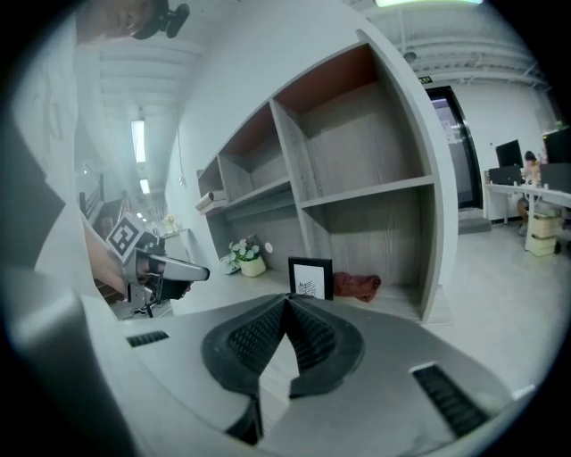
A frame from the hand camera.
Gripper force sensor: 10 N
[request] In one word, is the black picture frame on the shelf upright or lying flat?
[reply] Upright
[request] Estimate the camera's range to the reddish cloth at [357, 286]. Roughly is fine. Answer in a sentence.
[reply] The reddish cloth at [357, 286] lies at roughly 327 millimeters from the camera.
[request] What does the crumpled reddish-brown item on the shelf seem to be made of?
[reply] Fabric
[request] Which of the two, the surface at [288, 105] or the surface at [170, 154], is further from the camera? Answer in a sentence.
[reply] Depth comparison of the surface at [288, 105] and the surface at [170, 154]: the farther is the surface at [170, 154].
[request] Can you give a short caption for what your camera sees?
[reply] A gripper faces a shelving unit holding a potted plant, a black frame and a reddish cloth in an office.
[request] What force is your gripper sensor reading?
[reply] 10 N
